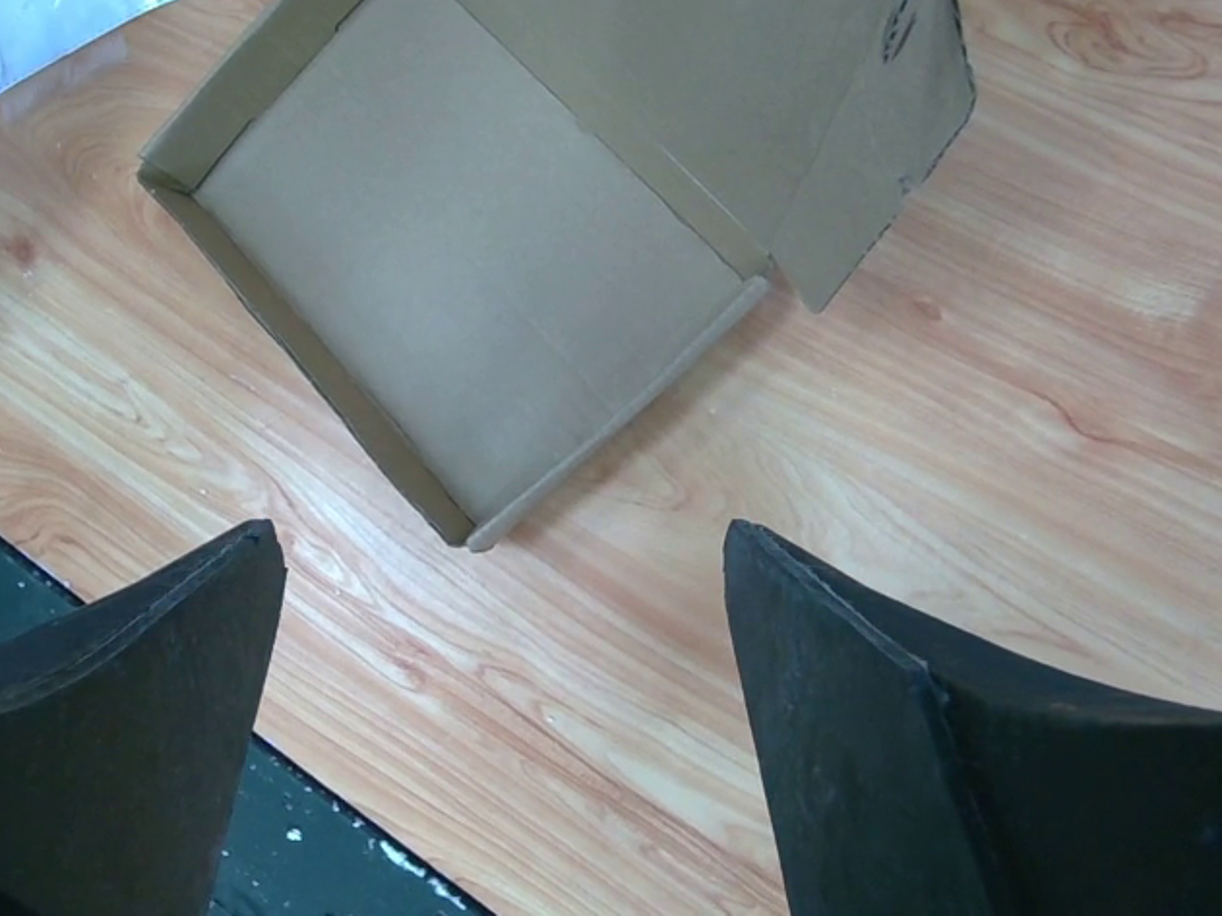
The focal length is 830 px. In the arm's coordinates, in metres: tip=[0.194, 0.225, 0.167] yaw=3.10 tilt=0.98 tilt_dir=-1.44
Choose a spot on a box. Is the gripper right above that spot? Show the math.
Box: at (494, 181)
Spot straight below the gripper: (599, 529)
Error right in the picture ≈ -0.037 m
Error up in the picture ≈ 0.131 m
Picture right, in the arm's axes = (cos(yaw), sin(yaw)) = (cos(3.10), sin(3.10)) = (-0.999, 0.042)
Picture up, in the arm's axes = (-sin(yaw), cos(yaw)) = (-0.042, -0.999)
Move = error right × picture right + error up × picture up = -0.037 × (-0.999, 0.042) + 0.131 × (-0.042, -0.999) = (0.031, -0.132) m
New position = tip + move = (0.194, 0.225) + (0.031, -0.132) = (0.225, 0.093) m
Distance to move = √(0.031² + (-0.132)²) = 0.136 m
Lined up (within 0.02 m)? 0.136 ≥ 0.02, so no
